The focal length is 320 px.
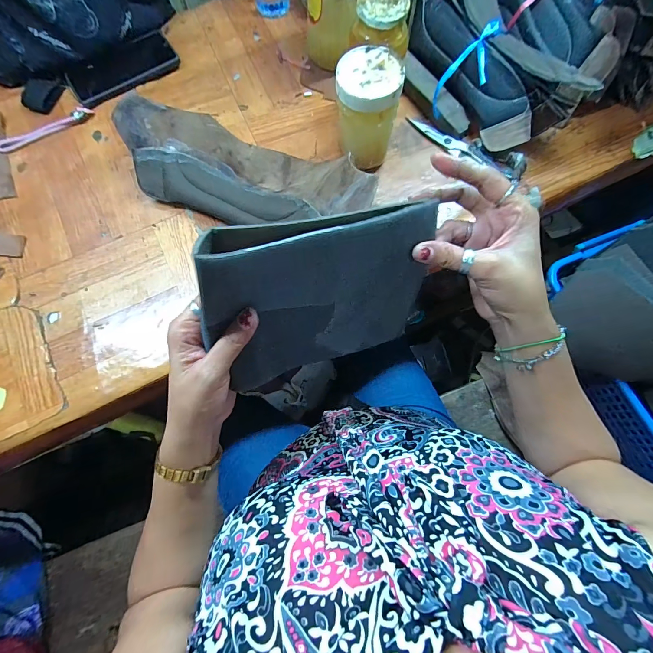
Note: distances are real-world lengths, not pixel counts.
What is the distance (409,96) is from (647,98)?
0.367m

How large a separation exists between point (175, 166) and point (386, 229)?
0.342m

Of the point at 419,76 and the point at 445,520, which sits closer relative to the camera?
the point at 445,520

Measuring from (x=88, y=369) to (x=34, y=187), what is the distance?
29.0 cm

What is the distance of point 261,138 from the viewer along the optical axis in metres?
0.491

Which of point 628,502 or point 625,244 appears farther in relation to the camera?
point 625,244

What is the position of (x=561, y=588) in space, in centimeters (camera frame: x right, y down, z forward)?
(11.7, 13.0, 16.1)

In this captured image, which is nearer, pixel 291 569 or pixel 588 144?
pixel 291 569

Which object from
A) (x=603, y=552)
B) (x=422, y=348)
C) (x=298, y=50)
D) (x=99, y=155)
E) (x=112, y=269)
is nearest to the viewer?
(x=603, y=552)

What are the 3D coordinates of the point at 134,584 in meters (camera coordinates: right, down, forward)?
(-0.188, 0.253, 0.318)

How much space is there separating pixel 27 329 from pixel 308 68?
1.837 ft

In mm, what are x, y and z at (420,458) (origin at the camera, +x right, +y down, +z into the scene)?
(77, 108, 264)

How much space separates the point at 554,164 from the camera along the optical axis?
486 millimetres

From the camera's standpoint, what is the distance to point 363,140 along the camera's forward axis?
430mm

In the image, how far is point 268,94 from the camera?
0.519 metres

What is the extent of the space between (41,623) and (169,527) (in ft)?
1.688

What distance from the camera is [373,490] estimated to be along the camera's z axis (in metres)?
0.228

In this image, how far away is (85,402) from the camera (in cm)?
37.9

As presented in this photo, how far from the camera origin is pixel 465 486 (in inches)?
9.08

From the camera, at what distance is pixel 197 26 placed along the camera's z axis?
55.4cm

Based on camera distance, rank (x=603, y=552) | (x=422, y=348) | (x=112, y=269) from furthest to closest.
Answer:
(x=422, y=348) > (x=112, y=269) > (x=603, y=552)

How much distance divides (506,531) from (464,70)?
563 millimetres

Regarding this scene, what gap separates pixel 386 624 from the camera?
16.2 centimetres
